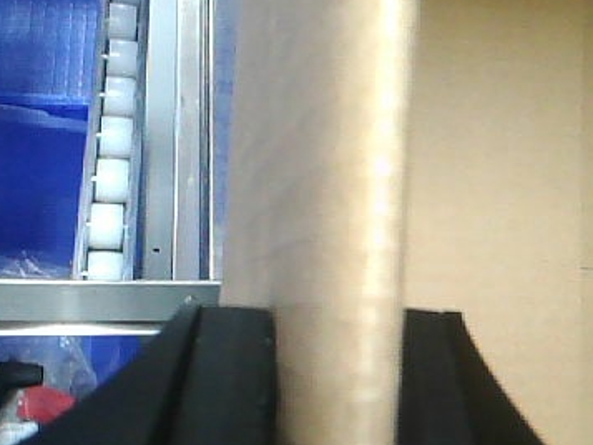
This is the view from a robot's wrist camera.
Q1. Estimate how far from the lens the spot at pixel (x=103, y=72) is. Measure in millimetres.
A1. Around 608 mm.

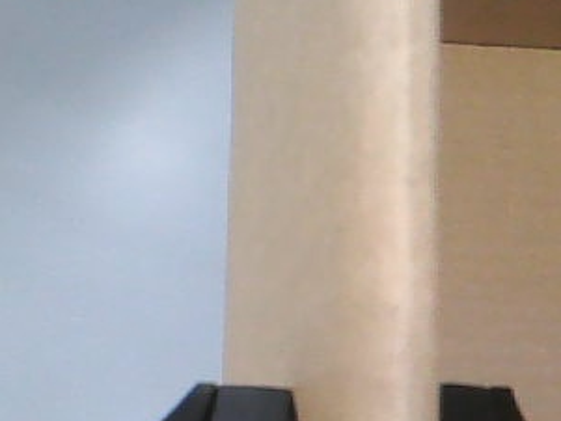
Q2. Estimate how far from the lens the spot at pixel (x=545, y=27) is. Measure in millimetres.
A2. Around 342 mm.

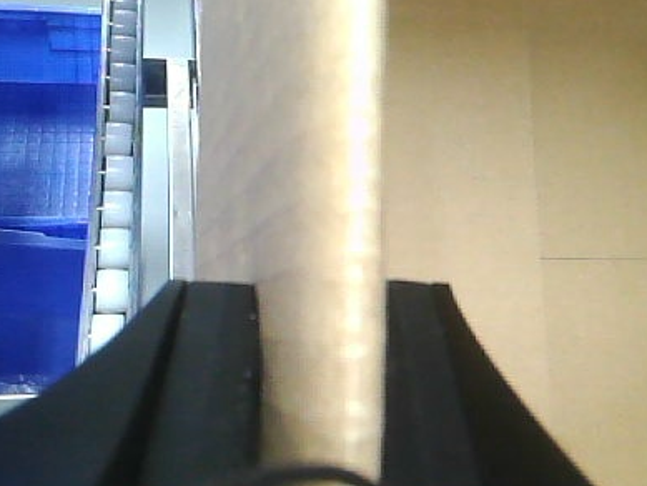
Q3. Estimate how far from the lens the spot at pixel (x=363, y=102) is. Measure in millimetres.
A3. Around 84 mm.

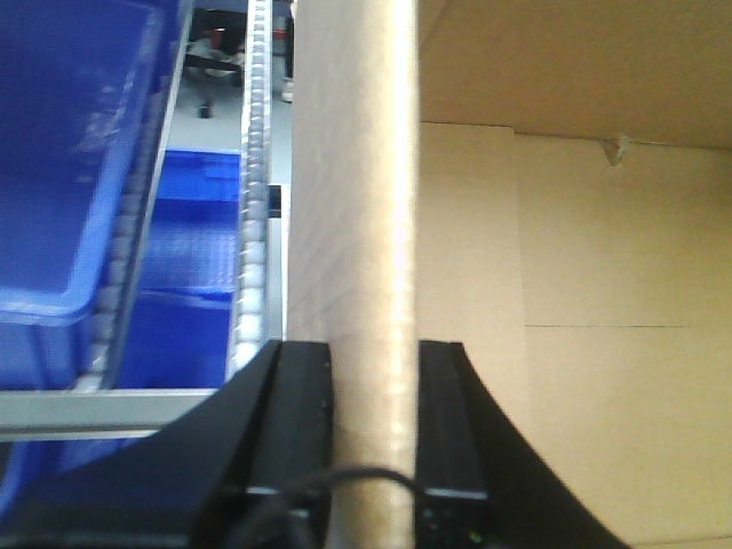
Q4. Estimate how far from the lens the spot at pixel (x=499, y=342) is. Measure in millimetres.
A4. Around 329 mm.

